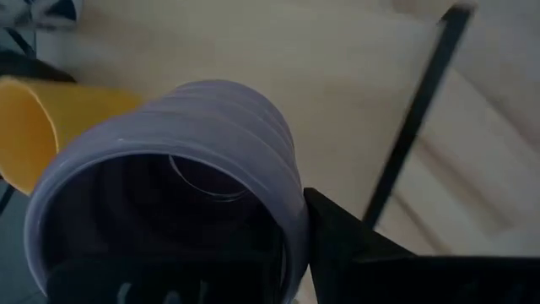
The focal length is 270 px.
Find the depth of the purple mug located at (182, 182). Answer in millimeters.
about 152 mm
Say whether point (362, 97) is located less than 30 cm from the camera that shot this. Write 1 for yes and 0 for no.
1
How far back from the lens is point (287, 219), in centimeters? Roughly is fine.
about 8 cm
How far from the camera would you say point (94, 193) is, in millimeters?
about 114 mm
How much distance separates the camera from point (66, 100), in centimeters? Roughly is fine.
about 20 cm
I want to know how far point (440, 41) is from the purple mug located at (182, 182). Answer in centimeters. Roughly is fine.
about 16 cm
